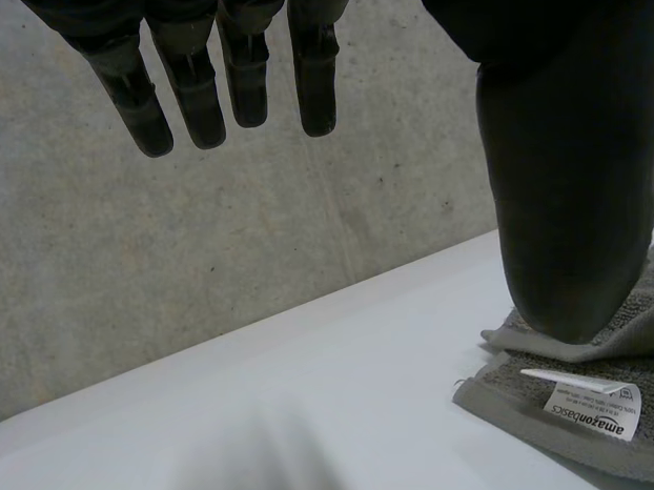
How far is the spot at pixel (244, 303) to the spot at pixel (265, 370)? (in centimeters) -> approximately 21.2 cm
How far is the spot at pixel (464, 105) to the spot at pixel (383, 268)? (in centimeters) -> approximately 33.5 cm
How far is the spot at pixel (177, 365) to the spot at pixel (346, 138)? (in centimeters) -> approximately 43.2 cm
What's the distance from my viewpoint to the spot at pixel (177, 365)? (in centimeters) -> approximately 54.7 cm
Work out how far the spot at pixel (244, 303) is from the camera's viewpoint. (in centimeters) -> approximately 63.7 cm
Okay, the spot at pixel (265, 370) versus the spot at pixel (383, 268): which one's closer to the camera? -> the spot at pixel (265, 370)
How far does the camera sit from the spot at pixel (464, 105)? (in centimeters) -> approximately 75.3 cm
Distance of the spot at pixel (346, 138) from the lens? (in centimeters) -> approximately 68.3 cm
